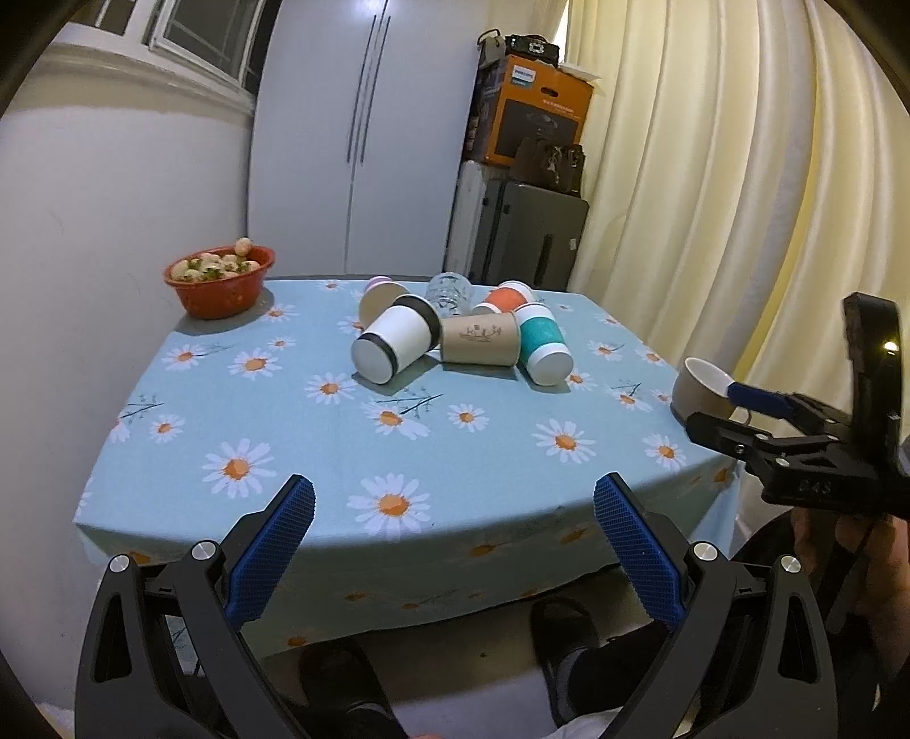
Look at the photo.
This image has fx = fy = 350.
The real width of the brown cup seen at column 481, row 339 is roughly 5.9 cm.
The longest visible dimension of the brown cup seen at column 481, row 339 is 9.1 cm.
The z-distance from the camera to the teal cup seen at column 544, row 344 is 39.9 cm.
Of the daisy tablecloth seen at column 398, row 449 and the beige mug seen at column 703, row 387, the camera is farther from the beige mug.
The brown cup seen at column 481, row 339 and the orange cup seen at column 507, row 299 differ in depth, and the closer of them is the brown cup.
